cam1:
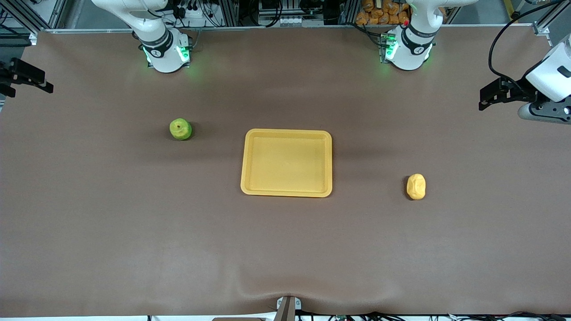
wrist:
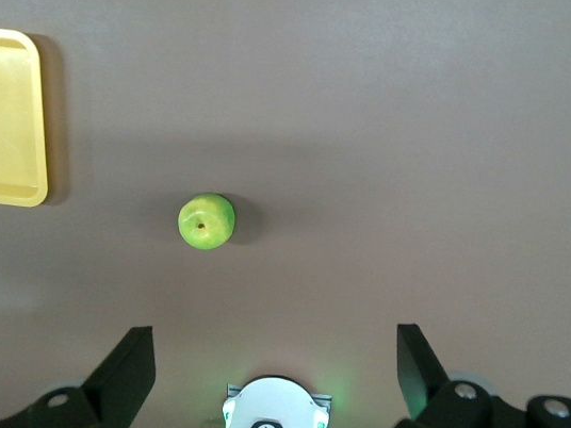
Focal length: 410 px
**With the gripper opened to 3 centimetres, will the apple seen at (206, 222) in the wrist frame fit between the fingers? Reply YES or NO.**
NO

